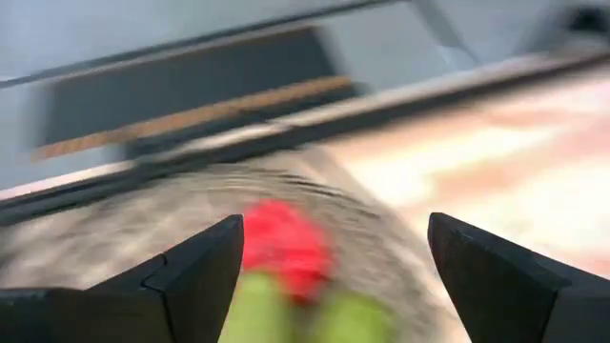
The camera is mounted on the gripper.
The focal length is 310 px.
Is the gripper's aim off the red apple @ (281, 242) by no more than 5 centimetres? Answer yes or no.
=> No.
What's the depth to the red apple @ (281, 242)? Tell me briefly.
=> 23 centimetres or so.
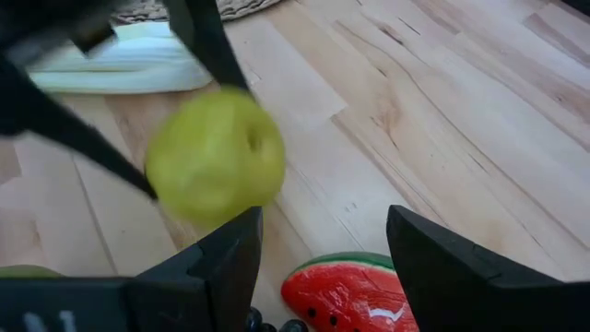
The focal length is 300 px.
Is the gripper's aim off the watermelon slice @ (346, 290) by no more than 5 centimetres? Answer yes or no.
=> No.
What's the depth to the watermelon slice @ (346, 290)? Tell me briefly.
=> 17 centimetres or so.
